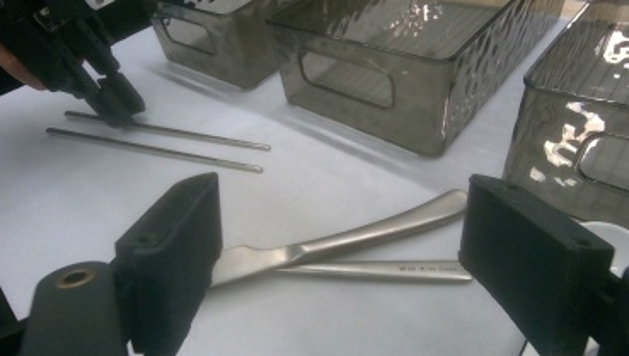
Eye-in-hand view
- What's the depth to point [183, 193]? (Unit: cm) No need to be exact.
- 9cm.
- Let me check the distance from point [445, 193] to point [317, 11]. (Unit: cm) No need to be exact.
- 20cm.
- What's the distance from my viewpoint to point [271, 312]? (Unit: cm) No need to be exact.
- 20cm.
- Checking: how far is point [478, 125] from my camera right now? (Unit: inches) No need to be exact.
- 11in.
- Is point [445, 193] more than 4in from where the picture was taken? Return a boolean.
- True
